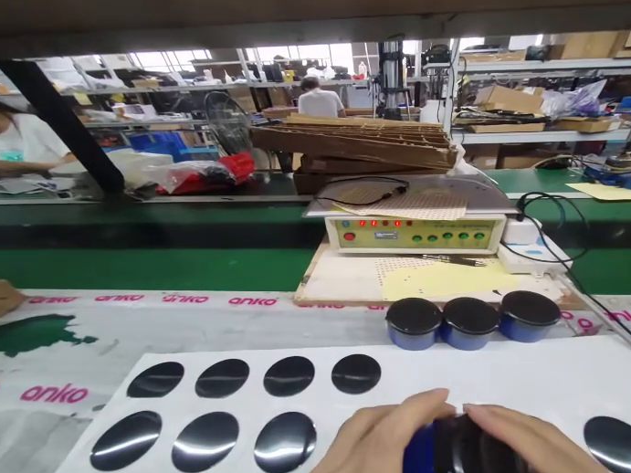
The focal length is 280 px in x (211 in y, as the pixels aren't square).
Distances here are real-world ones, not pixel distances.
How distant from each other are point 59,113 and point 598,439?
114.2 centimetres

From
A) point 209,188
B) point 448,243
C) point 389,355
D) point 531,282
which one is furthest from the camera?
point 209,188

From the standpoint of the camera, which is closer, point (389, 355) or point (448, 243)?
point (389, 355)

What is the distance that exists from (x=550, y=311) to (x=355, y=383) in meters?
0.23

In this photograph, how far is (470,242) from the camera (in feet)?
1.28

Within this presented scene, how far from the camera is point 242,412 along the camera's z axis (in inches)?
11.06

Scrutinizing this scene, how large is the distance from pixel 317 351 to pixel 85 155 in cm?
87.3

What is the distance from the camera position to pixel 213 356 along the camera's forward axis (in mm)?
349

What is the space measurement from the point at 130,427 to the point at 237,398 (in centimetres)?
8.9

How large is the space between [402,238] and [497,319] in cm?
19.7

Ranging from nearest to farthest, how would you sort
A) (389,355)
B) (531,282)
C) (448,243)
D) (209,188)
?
(389,355), (531,282), (448,243), (209,188)

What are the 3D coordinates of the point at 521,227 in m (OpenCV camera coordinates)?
(0.296, -0.018, 0.356)

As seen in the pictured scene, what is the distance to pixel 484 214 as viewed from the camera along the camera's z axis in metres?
0.35

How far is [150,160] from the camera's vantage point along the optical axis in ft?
3.51

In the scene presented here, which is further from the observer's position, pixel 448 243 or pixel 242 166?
pixel 242 166

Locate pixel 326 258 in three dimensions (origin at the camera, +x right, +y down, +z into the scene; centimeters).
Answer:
(2.1, 4.5, 46.7)

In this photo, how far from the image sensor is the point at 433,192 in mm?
444

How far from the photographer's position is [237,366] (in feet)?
1.08

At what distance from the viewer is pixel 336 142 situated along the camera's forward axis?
0.66 m

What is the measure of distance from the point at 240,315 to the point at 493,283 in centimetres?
33.9

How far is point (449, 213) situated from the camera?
1.171ft

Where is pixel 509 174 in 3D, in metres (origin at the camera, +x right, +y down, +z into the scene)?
(1.538, -0.667, 1.987)
